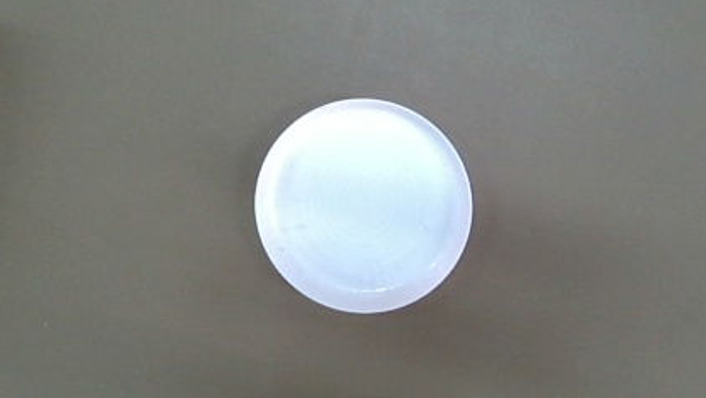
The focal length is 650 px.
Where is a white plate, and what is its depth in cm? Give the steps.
Position in the image: (363, 188)
Edge pixels: (255, 206), (470, 206)
Span in the image = 470 - 255 = 215 px
Actual span ≈ 18.4 cm
Distance = focal length × actual span / span in the image = 650 × 18.4 / 215 = 55.6 cm
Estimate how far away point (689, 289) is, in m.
0.56
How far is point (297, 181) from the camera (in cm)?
56.3
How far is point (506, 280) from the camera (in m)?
0.57
